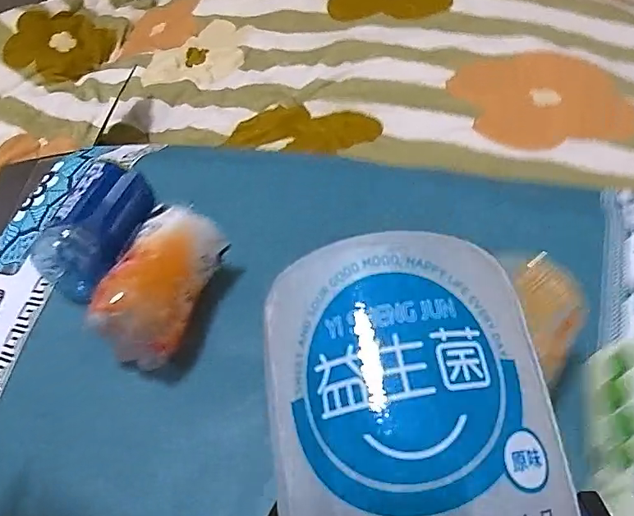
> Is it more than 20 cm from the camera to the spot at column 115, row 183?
yes
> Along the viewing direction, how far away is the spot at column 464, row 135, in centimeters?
Looks like 64.4 cm.
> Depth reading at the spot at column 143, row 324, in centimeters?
25.7 cm or so.
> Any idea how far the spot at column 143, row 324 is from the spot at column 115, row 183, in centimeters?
Straight line: 12.4 cm.
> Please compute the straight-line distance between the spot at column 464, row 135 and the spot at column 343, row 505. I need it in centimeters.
It comes to 63.8 cm.
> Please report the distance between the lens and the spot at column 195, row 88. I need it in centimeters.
I'd say 89.5 cm.
